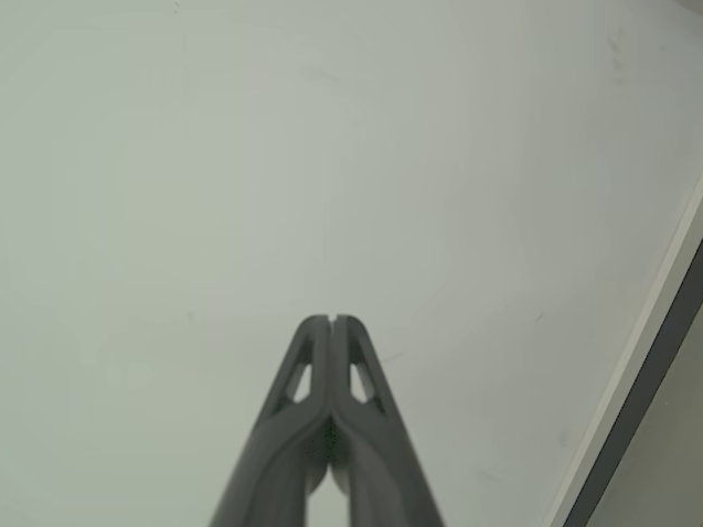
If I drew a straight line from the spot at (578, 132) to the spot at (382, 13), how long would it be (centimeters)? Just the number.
23.4
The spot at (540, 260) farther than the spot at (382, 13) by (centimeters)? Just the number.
12.9
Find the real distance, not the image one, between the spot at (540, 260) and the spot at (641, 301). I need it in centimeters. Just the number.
15.4
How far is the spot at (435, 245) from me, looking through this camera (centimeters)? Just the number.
60.7
